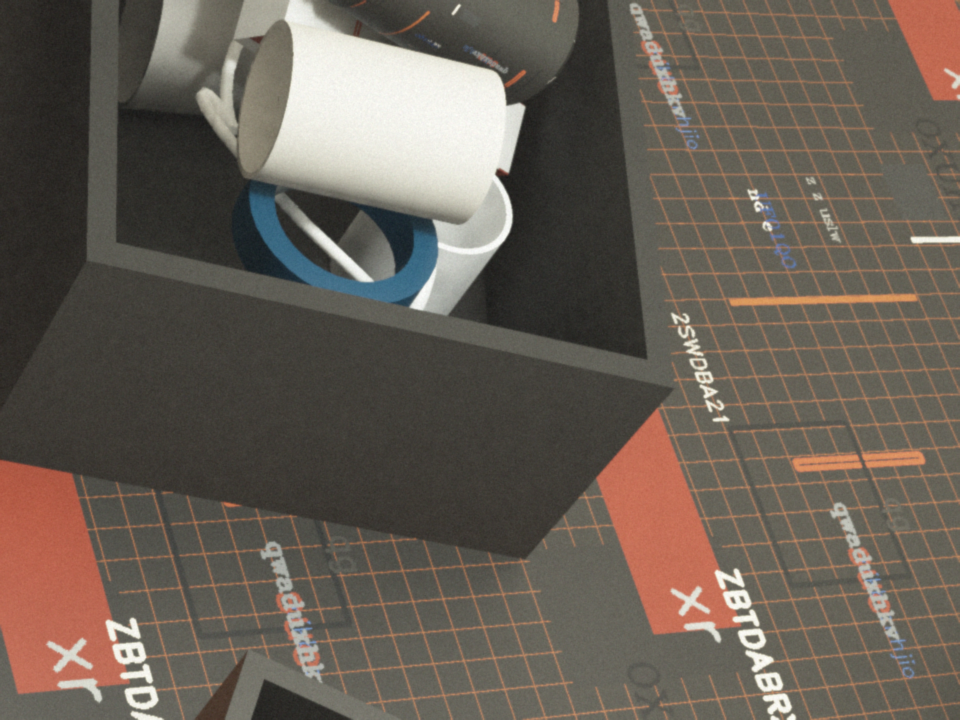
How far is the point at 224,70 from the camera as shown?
5.117 feet

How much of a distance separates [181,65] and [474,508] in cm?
28.2

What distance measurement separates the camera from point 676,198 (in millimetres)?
1782

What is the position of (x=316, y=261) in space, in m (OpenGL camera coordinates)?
(-0.089, 0.054, -1.629)

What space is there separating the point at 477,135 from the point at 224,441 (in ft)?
0.640

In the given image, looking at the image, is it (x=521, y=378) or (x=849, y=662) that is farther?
(x=849, y=662)

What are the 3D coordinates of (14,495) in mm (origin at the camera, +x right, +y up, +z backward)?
(-228, -66, -1464)

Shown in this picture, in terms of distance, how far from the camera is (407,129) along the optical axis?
4.738 feet

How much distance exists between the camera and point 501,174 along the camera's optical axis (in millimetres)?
1630

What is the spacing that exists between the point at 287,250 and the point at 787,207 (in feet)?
1.502

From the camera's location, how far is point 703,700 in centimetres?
157.9

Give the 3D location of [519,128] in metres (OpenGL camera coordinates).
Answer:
(0.022, 0.127, -1.635)

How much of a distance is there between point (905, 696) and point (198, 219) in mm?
466

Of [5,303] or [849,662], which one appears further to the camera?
[849,662]

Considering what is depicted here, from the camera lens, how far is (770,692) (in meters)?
1.602

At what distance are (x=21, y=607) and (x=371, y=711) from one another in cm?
19.9

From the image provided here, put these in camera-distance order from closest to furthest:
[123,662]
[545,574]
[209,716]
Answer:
[209,716], [123,662], [545,574]

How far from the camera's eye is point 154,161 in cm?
161.8

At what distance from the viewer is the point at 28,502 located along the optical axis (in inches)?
57.70

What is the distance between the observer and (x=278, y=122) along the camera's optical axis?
149.9 centimetres

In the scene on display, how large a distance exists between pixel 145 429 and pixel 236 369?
6.7 centimetres

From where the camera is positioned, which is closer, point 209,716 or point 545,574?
point 209,716

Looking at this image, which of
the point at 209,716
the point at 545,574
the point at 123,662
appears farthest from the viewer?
the point at 545,574
